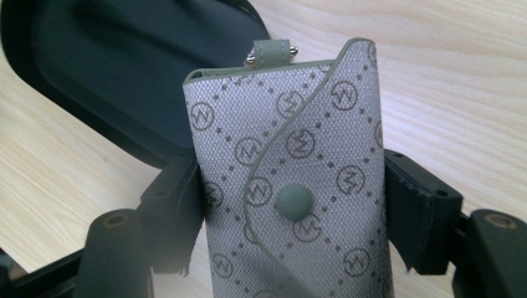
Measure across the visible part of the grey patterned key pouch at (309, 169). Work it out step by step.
Physical size: about 5.4 cm
Edge pixels: (202, 177), (383, 164)
Size in pixels = sqrt((383 - 202)^2 + (177 - 164)^2) = 181 px
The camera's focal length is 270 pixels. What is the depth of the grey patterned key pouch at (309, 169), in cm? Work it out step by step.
Distance from the camera = focal length * physical size / size in pixels = 270 * 5.4 / 181 = 8.1 cm
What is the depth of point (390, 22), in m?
0.197
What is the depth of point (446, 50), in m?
0.188
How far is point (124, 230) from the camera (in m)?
0.061
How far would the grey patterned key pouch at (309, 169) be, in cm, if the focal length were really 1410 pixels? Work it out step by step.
Distance from the camera = focal length * physical size / size in pixels = 1410 * 5.4 / 181 = 42.1 cm
